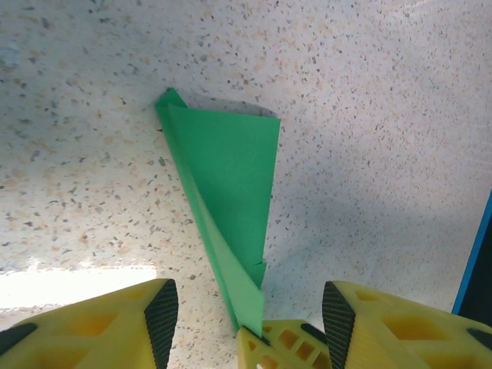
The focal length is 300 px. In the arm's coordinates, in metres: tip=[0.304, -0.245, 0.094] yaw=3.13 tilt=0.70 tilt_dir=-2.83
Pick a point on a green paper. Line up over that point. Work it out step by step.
Green paper: pixel (224, 151)
Spot straight below the gripper: (151, 215)
Error right in the image: about 0.045 m
Error up in the image: about 0.031 m
Image right, in the arm's axes = (cos(yaw), sin(yaw)) = (cos(3.13), sin(3.13)) = (-1.000, 0.012)
Image up, in the arm's axes = (-sin(yaw), cos(yaw)) = (-0.012, -1.000)
Move = error right * image right + error up * image up = 0.045 * (-1.000, 0.012) + 0.031 * (-0.012, -1.000) = (-0.045, -0.030) m
New position = tip + move = (0.304, -0.245) + (-0.045, -0.030) = (0.259, -0.275) m
Length of the move = sqrt((-0.045)^2 + (-0.030)^2) = 0.054 m
Lined up before moving (within 0.02 m)? 0.054 >= 0.02, so no
